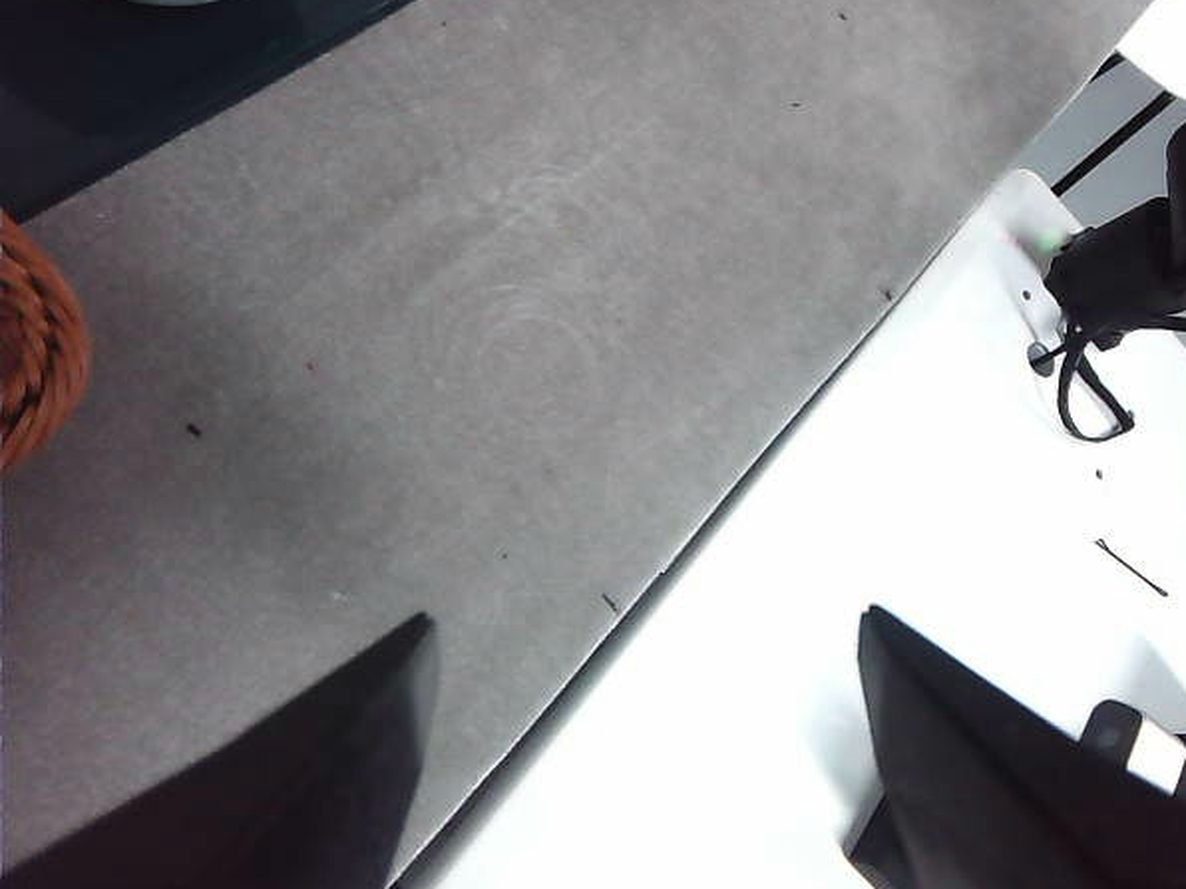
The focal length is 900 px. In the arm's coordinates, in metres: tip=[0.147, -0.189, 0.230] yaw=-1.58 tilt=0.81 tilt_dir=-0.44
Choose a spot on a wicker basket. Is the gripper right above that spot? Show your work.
Wicker basket: at (46, 353)
Spot straight below the gripper: (404, 709)
Offset right in the picture: about -0.109 m
Offset up in the picture: about 0.083 m
Picture right, in the arm's axes = (cos(yaw), sin(yaw)) = (cos(-1.58), sin(-1.58)) = (-0.009, -1.000)
Picture up, in the arm's axes = (-sin(yaw), cos(yaw)) = (1.000, -0.009)
Move = offset right * picture right + offset up * picture up = -0.109 * (-0.009, -1.000) + 0.083 * (1.000, -0.009) = (0.084, 0.108) m
New position = tip + move = (0.147, -0.189) + (0.084, 0.108) = (0.231, -0.081) m
Distance to move = sqrt(0.084^2 + 0.108^2) = 0.137 m
Lined up (within 0.02 m)? 0.137 >= 0.02, so no
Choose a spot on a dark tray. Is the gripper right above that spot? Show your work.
Dark tray: at (104, 78)
Spot straight below the gripper: (404, 709)
Offset right in the picture: about -0.124 m
Offset up in the picture: about 0.206 m
Picture right, in the arm's axes = (cos(yaw), sin(yaw)) = (cos(-1.58), sin(-1.58)) = (-0.009, -1.000)
Picture up, in the arm's axes = (-sin(yaw), cos(yaw)) = (1.000, -0.009)
Move = offset right * picture right + offset up * picture up = -0.124 * (-0.009, -1.000) + 0.206 * (1.000, -0.009) = (0.207, 0.122) m
New position = tip + move = (0.147, -0.189) + (0.207, 0.122) = (0.354, -0.067) m
Distance to move = sqrt(0.207^2 + 0.122^2) = 0.240 m
Lined up (within 0.02 m)? 0.240 >= 0.02, so no
